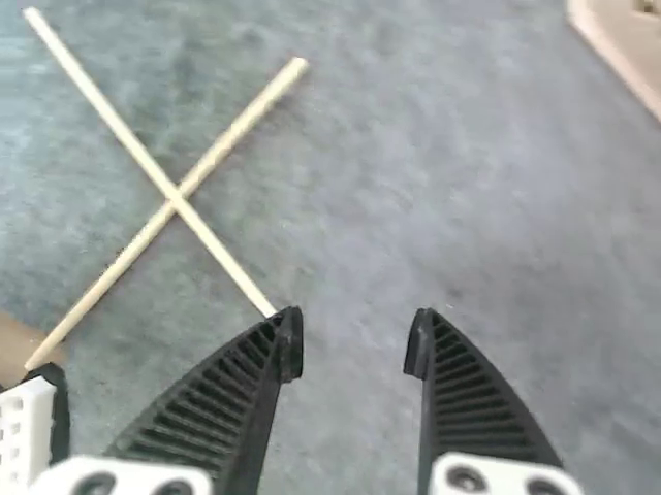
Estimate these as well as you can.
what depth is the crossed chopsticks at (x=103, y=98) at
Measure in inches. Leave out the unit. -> 8.6
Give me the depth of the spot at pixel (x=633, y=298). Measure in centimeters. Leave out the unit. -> 20.9
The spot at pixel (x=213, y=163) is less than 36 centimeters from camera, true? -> yes
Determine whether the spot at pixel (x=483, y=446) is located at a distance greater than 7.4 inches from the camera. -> no
